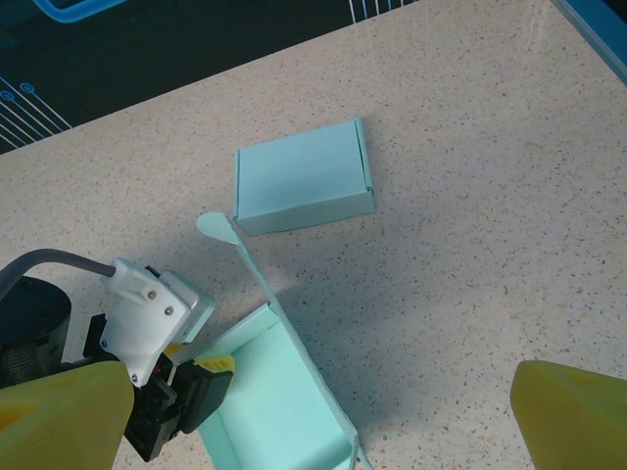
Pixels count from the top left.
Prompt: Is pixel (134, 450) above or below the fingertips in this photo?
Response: below

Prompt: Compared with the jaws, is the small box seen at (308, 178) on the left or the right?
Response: left

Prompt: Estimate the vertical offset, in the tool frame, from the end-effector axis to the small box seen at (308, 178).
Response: down by 5.2 cm

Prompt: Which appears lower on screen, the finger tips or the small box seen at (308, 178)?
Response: the finger tips

